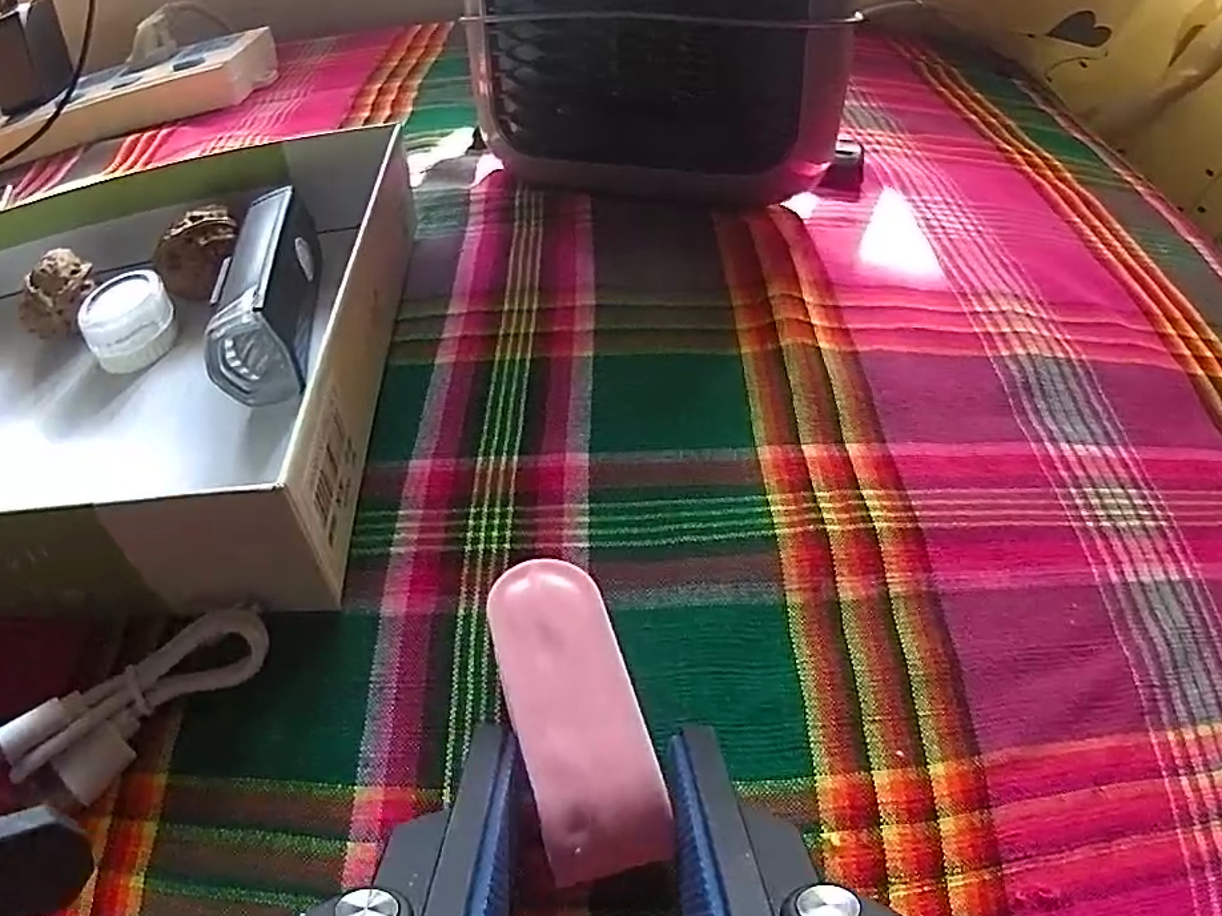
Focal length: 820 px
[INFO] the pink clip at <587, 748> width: 1.7 cm
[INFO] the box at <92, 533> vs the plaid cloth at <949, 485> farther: The plaid cloth
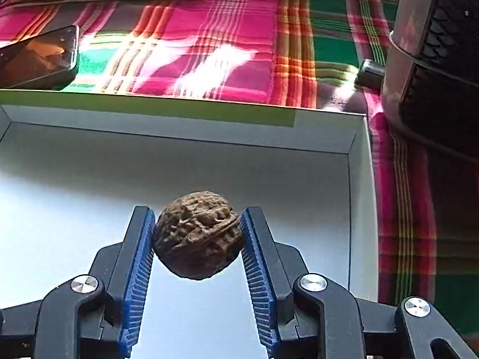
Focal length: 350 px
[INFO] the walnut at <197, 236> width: 2.8 cm
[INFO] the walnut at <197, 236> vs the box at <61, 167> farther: The box
